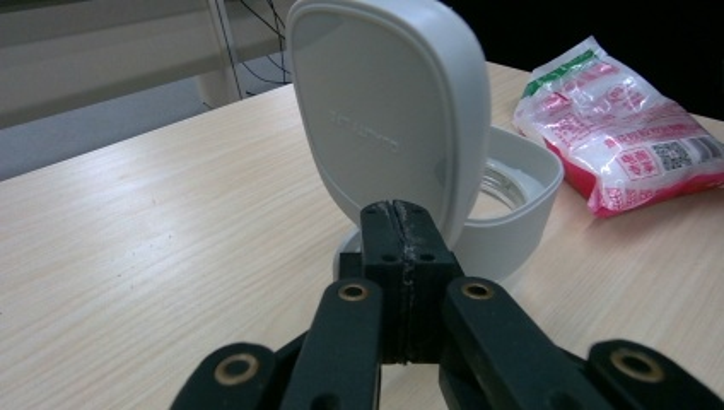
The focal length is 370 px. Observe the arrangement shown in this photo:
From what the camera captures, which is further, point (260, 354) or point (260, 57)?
point (260, 57)

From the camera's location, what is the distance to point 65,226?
30.2 cm

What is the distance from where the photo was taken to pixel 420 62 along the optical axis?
7.9 cm

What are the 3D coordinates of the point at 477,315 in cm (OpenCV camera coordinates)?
(2.0, 1.9, 6.5)

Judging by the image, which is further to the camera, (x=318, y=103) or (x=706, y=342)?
(x=706, y=342)

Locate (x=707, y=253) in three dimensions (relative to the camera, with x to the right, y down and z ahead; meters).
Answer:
(0.238, 0.033, 0.253)

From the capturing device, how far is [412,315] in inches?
3.19

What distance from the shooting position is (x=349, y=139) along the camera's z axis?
0.123 meters

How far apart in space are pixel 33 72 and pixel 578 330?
5.136 feet

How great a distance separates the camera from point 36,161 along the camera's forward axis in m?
1.556

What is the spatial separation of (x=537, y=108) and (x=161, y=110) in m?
1.985

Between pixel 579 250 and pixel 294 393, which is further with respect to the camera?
pixel 579 250

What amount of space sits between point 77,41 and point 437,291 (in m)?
1.554

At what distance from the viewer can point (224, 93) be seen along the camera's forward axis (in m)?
1.621

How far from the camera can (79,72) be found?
122.7cm

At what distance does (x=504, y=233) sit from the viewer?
139 millimetres

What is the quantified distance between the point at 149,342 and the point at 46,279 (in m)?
0.108
